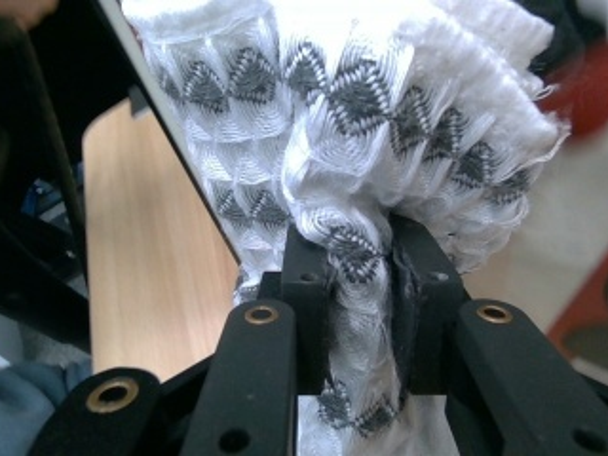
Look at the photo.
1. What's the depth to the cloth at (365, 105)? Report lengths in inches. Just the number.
2.8
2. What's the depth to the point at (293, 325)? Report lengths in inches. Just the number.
2.7
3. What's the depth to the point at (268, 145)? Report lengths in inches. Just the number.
3.4
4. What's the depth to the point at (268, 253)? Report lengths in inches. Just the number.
4.1
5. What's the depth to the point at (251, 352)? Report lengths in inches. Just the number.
2.4
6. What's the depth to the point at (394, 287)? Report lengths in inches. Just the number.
3.4
